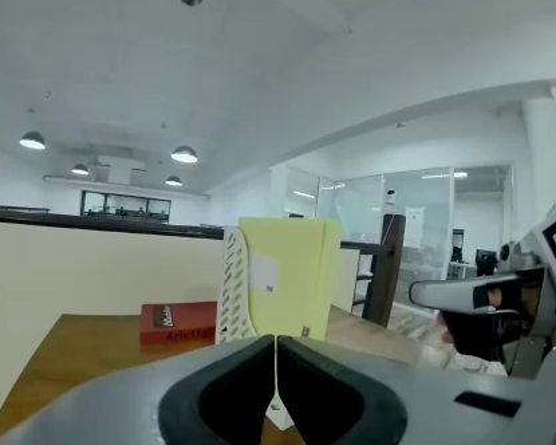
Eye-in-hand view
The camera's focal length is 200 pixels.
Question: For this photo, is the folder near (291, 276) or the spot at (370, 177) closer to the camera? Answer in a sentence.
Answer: Between the spot at (370, 177) and the folder near (291, 276), the nearer to the camera turns out to be the folder near (291, 276).

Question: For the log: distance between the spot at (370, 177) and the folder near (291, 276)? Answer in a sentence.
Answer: A straight line from the spot at (370, 177) to the folder near (291, 276) would be 4.11 m long.

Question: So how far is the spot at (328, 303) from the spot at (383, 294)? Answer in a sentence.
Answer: The spot at (328, 303) and the spot at (383, 294) sit about 1.48 m from each other.

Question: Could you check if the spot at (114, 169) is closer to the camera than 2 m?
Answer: No.

